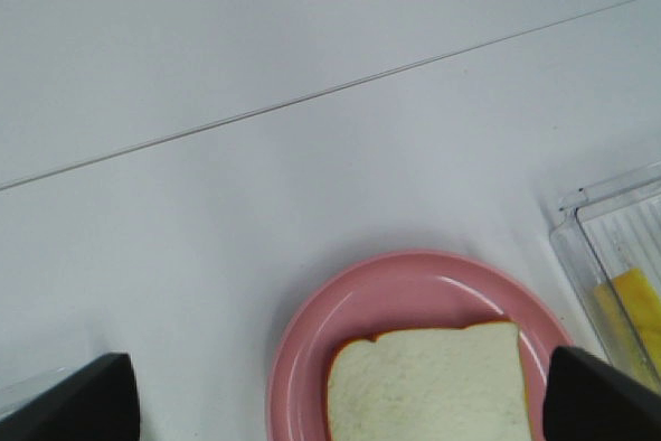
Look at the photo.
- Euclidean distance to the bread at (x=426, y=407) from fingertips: 24 cm
